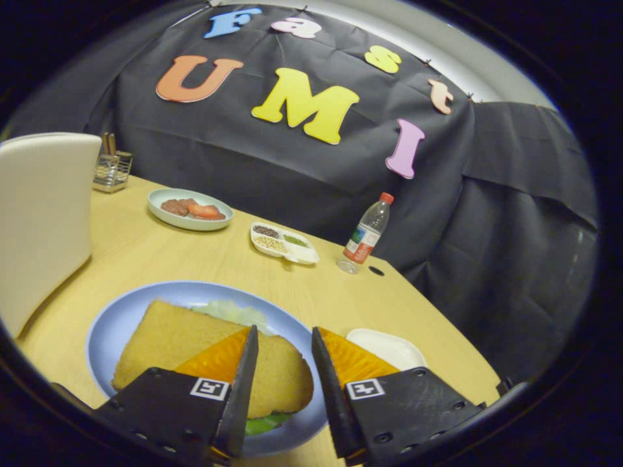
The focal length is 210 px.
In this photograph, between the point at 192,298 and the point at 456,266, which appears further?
the point at 456,266

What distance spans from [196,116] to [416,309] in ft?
3.23

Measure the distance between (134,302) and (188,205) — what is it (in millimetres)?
339

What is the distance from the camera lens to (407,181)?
2.813ft

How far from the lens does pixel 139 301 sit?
0.14 metres

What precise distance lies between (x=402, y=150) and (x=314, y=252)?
690 mm

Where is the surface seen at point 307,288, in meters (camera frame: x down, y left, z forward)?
(0.112, 0.006, 0.359)

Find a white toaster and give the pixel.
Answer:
(37, 213)

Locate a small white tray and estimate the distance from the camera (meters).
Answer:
(390, 347), 0.241 meters

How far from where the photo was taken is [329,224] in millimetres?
847

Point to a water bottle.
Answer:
(365, 235)

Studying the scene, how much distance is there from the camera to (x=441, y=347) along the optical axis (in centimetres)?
29.4

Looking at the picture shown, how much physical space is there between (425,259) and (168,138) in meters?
1.32

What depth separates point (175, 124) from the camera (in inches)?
21.32

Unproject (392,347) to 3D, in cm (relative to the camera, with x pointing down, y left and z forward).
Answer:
(18.6, -12.2, 24.0)

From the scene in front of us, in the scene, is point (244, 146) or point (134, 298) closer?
point (134, 298)

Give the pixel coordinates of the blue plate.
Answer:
[118,323]

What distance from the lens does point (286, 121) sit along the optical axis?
0.67m

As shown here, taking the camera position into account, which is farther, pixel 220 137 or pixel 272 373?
pixel 220 137

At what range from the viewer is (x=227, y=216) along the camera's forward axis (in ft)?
1.56

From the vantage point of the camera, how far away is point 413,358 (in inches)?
8.55
